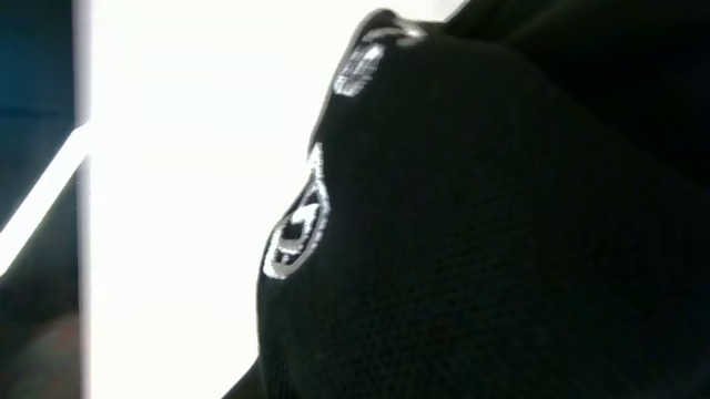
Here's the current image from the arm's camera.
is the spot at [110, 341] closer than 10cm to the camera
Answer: No.
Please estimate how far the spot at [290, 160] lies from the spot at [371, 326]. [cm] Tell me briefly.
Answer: Taking depth into account, the spot at [290, 160] and the spot at [371, 326] are 17.1cm apart.
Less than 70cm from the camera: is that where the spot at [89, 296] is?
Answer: Yes.
